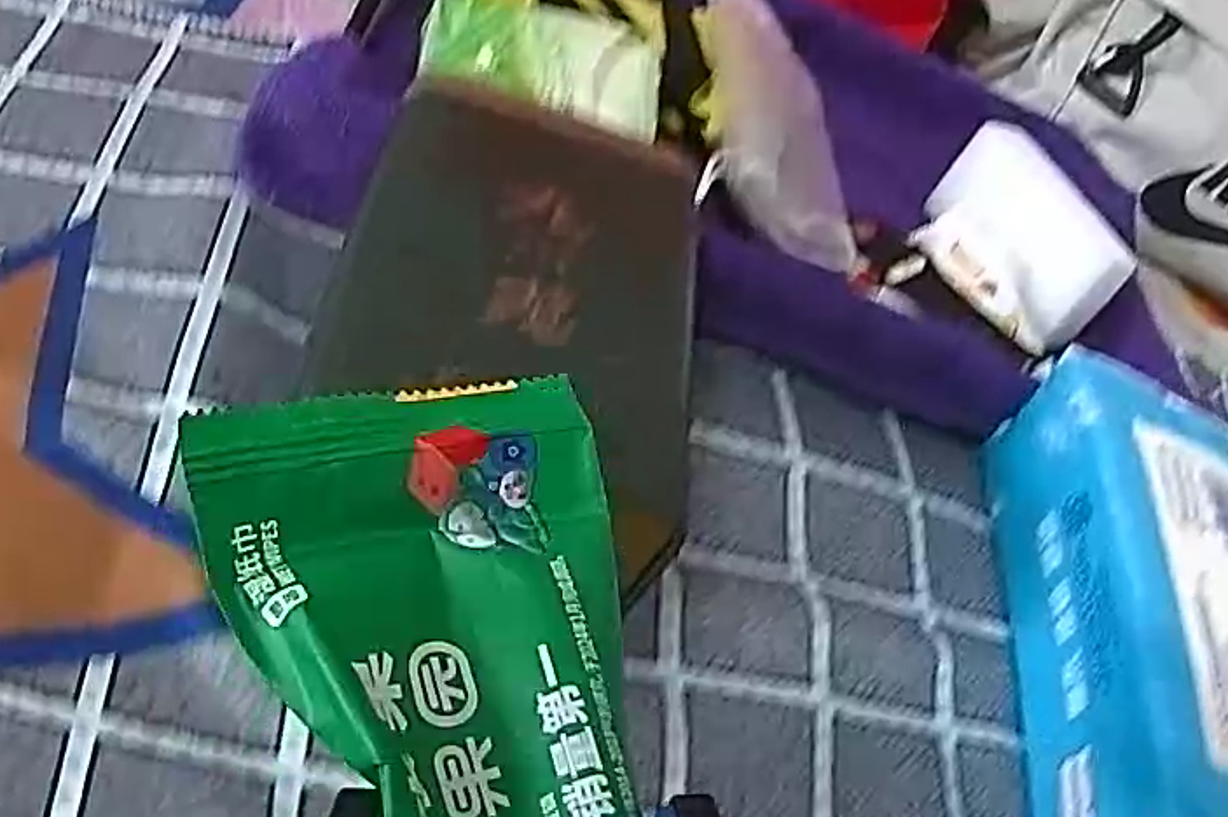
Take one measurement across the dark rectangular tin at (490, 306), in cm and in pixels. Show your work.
Real span ~ 7.7 cm
Endpoints: (344, 245), (690, 390)
Span in the image = sqrt((690 - 344)**2 + (390 - 245)**2) = 375 px
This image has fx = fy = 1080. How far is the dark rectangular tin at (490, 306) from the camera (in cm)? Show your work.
Depth = focal length * real span / span in the image = 1080 * 7.7 / 375 = 22.2 cm
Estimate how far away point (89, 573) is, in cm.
21.6
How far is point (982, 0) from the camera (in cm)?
43.4
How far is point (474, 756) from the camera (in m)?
0.118
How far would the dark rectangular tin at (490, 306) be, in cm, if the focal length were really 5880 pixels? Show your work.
Depth = focal length * real span / span in the image = 5880 * 7.7 / 375 = 120.7 cm
